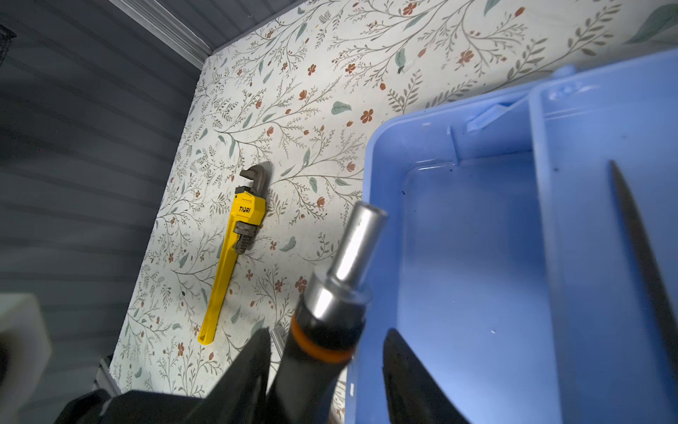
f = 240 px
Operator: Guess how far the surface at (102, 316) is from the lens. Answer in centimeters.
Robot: 52 centimeters
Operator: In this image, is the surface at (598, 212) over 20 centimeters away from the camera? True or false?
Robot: false
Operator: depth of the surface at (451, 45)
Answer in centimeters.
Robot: 24 centimeters
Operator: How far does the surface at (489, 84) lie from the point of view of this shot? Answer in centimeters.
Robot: 21 centimeters
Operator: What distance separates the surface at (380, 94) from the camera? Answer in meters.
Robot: 0.28 meters
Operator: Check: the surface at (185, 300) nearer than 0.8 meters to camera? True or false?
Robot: true
